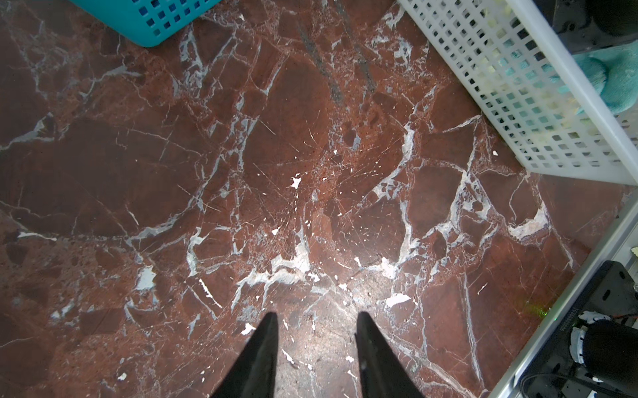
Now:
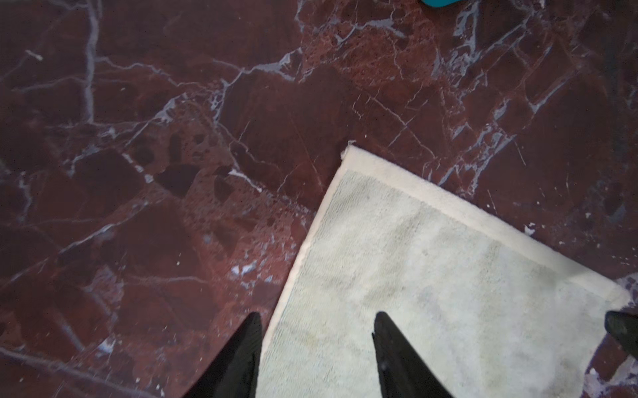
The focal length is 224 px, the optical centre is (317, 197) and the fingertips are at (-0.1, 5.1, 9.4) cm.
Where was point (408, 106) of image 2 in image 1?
[164, 125]
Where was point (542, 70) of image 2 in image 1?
[260, 63]
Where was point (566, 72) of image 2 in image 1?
[279, 58]
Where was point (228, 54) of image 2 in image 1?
out of view
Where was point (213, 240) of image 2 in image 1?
[23, 299]
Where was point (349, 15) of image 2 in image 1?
[85, 73]
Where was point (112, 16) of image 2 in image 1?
out of view
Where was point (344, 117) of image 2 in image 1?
[111, 152]
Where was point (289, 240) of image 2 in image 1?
[98, 268]
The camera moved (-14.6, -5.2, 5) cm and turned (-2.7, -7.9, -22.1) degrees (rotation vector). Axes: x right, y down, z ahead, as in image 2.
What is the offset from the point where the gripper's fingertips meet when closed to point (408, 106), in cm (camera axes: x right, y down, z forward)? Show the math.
In image 1: (164, 125)
Lens distortion: small
Corrected for the turn = (164, 125) rotated by (2.7, 7.9, 22.1) degrees = (239, 74)
Shift in x = 239 - 408 = -169 px
Pixels from centre = 239 - 317 = -78 px
Depth = (focal length * move right - pixels from centre * move ahead) / shift = (224 * (-14.6) - (-78) * 5) / (-169) = (-3270.4 - (-390)) / (-169) = -2880.4 / (-169) = 17.0 cm
Right of the camera ~ 6.9 cm
Down from the camera ~ -6.5 cm
From the fingertips = (right, down, depth) - fingertips = (6.9, -6.5, 17.0) - (-0.1, 5.1, 9.4) = (7.0, -11.6, 7.6) cm
Would closing now pinch that exact spot? no
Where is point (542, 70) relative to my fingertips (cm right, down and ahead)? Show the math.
In image 1: (260, 63)
Lens distortion: small
Corrected for the turn = (260, 63) rotated by (2.7, 7.9, 22.1) degrees = (347, 44)
Shift in x = 347 - 542 = -195 px
Pixels from centre = 347 - 317 = 30 px
Depth = (focal length * move right - pixels from centre * move ahead) / shift = (224 * (-14.6) - 30 * 5) / (-195) = (-3270.4 - 150) / (-195) = -3420.4 / (-195) = 17.5 cm
Right of the camera ~ 17.6 cm
Down from the camera ~ -9.4 cm
From the fingertips = (right, down, depth) - fingertips = (17.6, -9.4, 17.5) - (-0.1, 5.1, 9.4) = (17.7, -14.5, 8.1) cm
Would closing now pinch that exact spot? no
